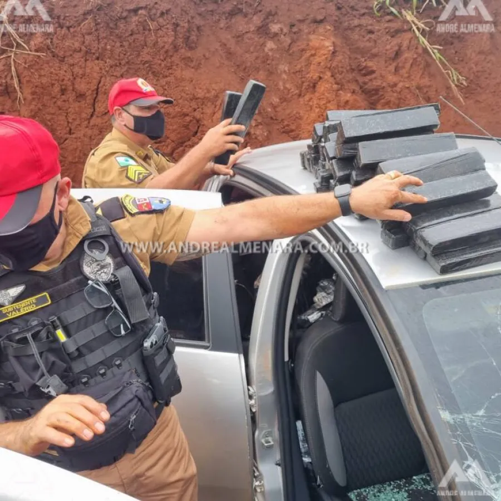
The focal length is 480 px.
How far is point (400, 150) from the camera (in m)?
1.48
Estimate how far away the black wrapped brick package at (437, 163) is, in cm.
136.6
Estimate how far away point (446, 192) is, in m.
1.31
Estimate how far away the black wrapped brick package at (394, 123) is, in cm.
154.7
